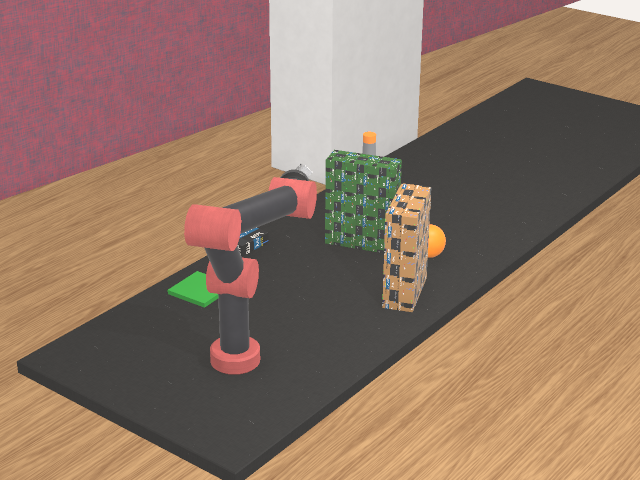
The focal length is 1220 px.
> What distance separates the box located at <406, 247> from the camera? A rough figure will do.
Estimated at 2.4 metres.
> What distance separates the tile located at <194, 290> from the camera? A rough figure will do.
2.6 metres or so.
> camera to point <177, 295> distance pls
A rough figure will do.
Approximately 2.6 metres.
